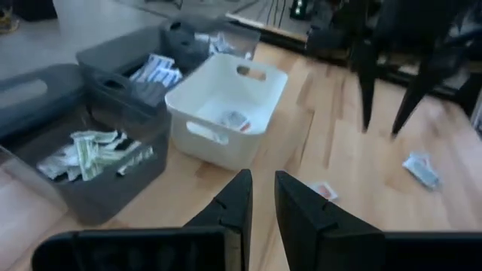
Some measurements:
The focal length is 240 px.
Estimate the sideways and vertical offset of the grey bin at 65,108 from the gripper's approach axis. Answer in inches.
Left 10.2 inches; down 0.9 inches
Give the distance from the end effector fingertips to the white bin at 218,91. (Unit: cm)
Roughly 31.9 centimeters
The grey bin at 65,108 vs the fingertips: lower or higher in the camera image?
Higher
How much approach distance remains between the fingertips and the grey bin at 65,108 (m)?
Roughly 0.233 meters
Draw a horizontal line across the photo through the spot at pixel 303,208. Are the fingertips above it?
Yes
